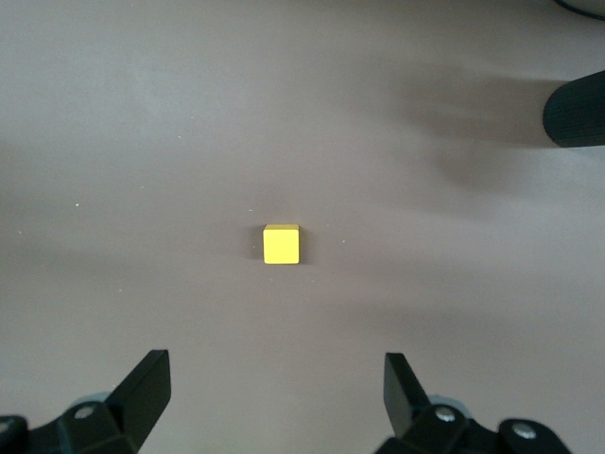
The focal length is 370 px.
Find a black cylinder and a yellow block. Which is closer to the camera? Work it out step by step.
Black cylinder: at (574, 109), depth ≈ 46.2 cm
Yellow block: at (280, 236), depth ≈ 51.4 cm
Compare the depths: 46.2 < 51.4
Closer: black cylinder
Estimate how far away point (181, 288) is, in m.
0.582
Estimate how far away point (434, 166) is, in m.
0.548
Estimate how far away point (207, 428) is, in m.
0.628
